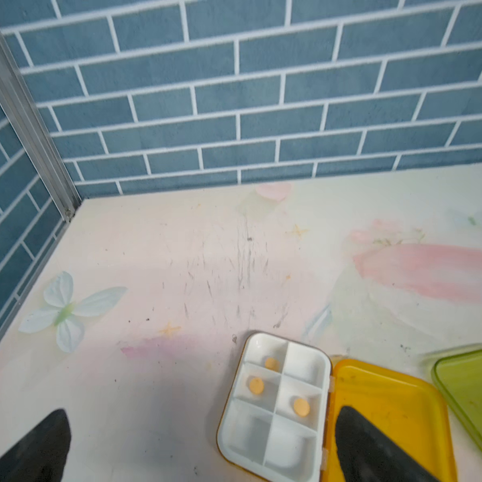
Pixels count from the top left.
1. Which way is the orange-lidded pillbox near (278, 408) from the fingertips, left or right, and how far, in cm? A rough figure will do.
right 6 centimetres
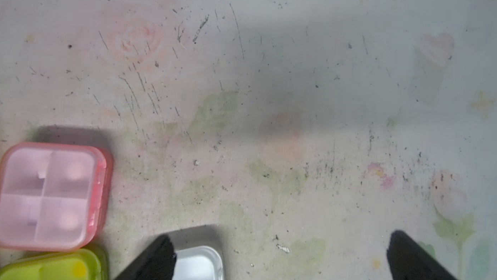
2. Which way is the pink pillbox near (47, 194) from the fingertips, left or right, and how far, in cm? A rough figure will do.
left 17 centimetres
